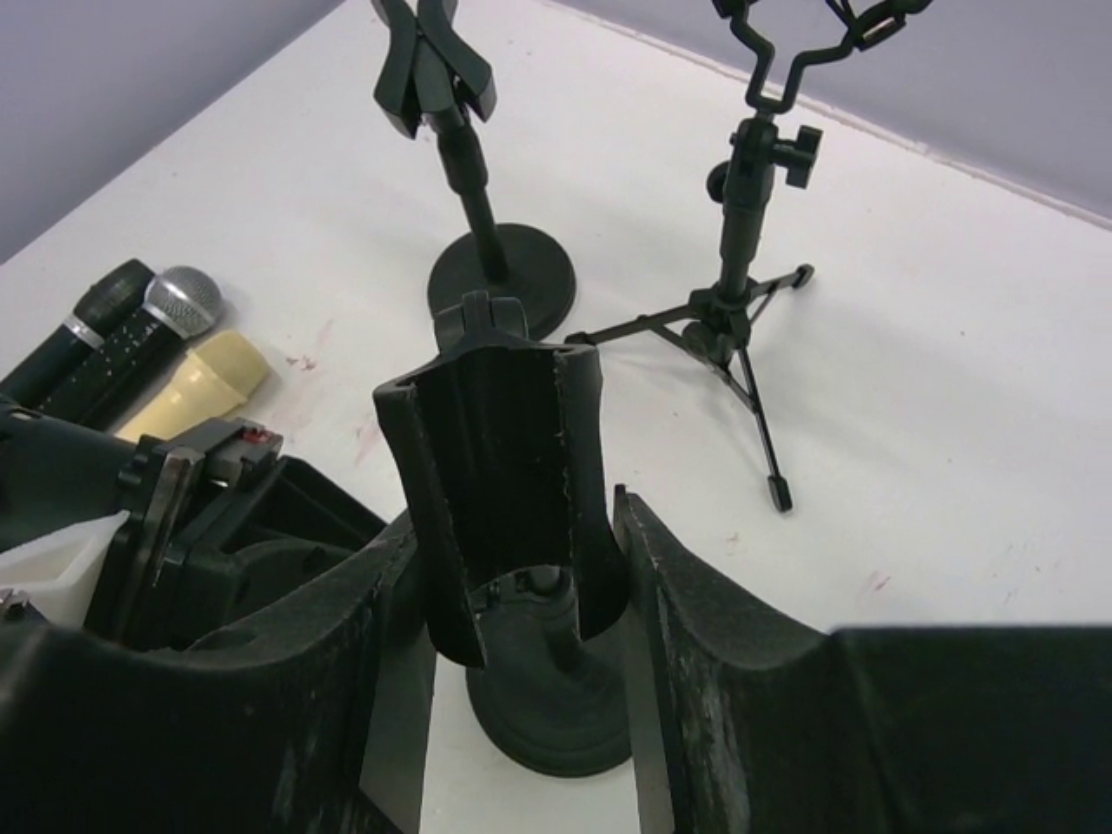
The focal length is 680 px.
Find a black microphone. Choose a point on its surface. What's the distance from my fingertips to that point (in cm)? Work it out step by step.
Where the fingertips would meet: pixel (533, 511), depth ~ 14.9 cm
Black microphone: pixel (183, 303), depth ~ 49.3 cm
Forward = object depth - fingertip depth = 49.3 - 14.9 = 34.4 cm
Right of the fingertips ~ -26.9 cm
Down from the fingertips ~ -10.5 cm
Distance = sqrt(forward**2 + right**2 + down**2) = sqrt(34.4**2 + (-26.9)**2 + (-10.5)**2) = 44.9 cm
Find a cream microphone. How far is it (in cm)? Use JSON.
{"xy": [221, 372], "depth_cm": 46.1}
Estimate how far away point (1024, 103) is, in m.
0.470
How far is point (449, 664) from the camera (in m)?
0.398
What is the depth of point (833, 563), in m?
0.400
